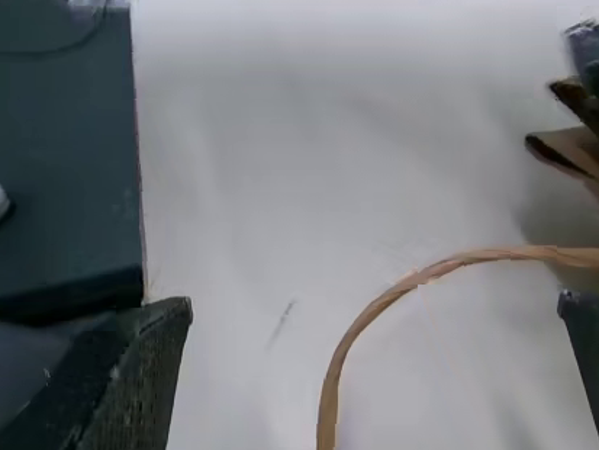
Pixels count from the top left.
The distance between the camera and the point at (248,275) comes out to 7.8 in.
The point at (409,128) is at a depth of 9.4 in.
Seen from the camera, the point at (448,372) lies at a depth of 6.8 in.
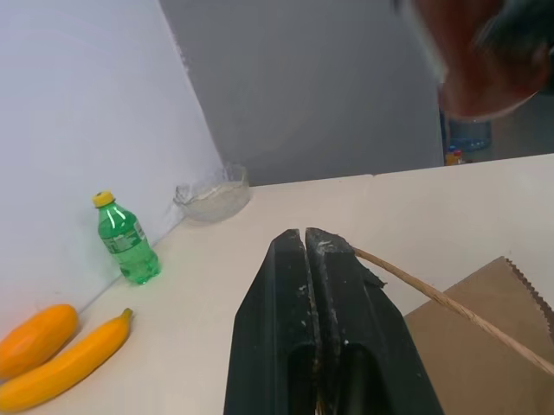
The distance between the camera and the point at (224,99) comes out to 31.8 in.
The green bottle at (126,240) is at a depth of 20.9 in.
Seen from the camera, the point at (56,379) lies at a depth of 15.2 in.
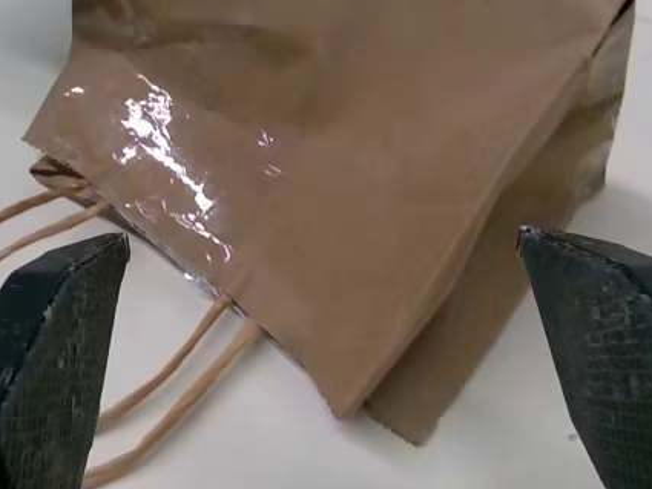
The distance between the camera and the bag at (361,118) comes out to 7.8 in.
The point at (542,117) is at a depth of 6.5 in.
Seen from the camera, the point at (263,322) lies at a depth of 7.7 in.
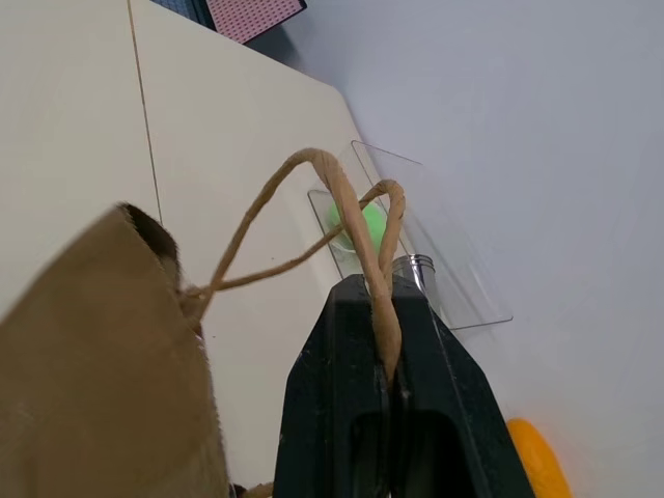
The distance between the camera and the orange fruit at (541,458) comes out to 17.6 in.
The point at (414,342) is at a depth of 2.6 in.
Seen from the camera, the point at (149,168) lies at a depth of 14.6 in.
